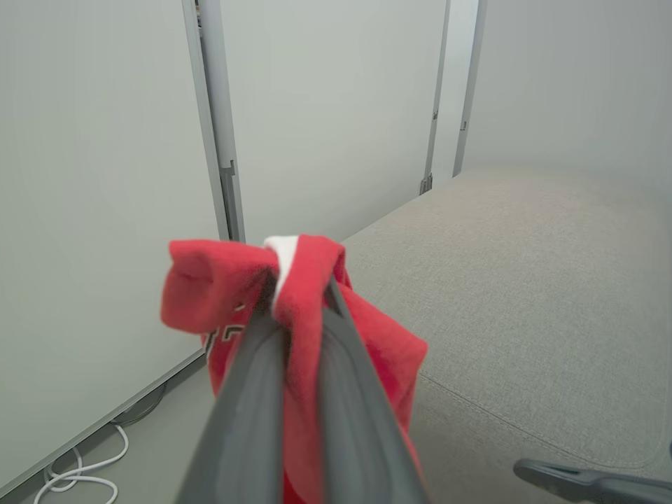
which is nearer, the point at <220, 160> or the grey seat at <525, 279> the grey seat at <525, 279>
